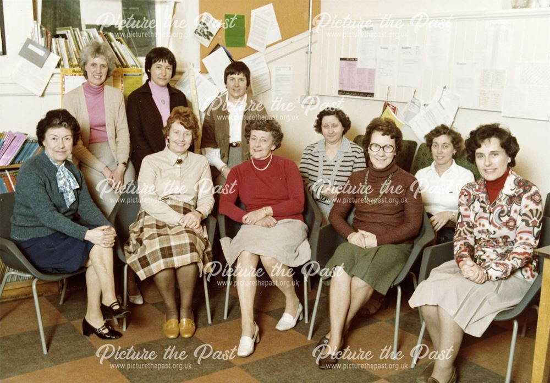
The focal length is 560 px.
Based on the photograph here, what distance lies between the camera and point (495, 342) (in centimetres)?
303

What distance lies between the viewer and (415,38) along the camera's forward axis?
411 cm

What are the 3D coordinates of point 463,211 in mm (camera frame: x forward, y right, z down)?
(2777, 935, 100)

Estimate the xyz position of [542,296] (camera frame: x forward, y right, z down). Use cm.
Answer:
(228, 109, 43)

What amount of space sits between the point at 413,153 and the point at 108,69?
83.6 inches

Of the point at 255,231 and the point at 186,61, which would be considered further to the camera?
the point at 186,61

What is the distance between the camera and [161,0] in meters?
4.12

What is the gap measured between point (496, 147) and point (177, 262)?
1.72 m

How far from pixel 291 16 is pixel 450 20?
1415 millimetres

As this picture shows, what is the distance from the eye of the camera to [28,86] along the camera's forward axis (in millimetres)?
3490

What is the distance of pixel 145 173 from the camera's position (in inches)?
127

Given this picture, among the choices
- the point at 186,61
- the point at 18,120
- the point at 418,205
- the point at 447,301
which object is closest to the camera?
the point at 447,301

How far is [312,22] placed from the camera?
486 centimetres

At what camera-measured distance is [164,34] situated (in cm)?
418

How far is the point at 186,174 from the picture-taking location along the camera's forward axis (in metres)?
3.29

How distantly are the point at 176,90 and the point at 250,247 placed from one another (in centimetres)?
133

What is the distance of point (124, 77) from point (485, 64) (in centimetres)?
243

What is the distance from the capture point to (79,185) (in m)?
3.10

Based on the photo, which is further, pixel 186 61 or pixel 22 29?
pixel 186 61

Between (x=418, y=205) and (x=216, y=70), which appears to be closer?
(x=418, y=205)

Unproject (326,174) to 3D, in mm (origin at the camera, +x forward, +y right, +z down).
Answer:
(3576, 332, -107)

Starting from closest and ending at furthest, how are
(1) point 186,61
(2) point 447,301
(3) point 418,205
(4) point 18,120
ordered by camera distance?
(2) point 447,301 < (3) point 418,205 < (4) point 18,120 < (1) point 186,61

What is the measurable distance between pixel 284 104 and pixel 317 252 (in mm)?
2138
